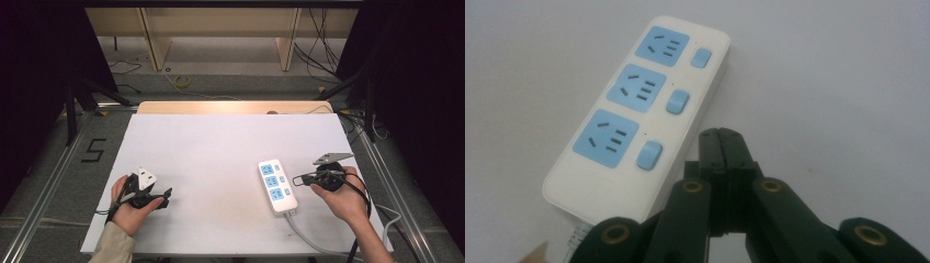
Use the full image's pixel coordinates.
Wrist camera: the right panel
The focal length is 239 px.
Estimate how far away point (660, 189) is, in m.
0.146
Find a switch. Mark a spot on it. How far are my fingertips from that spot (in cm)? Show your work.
Where the fingertips would meet: pixel (716, 145), depth ≈ 11.2 cm
Switch: pixel (649, 156), depth ≈ 14.9 cm
Ahead = object depth − fingertip depth = 14.9 − 11.2 = 3.7 cm
Right of the fingertips ≈ -3.8 cm
Down from the fingertips ≈ 0.9 cm
Total distance = √(ahead² + right² + down²) = √(3.7² + (-3.8)² + 0.9²) = 5.4 cm
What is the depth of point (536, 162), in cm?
18.3
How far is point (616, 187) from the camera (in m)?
0.144
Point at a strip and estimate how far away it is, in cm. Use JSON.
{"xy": [640, 110], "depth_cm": 16.5}
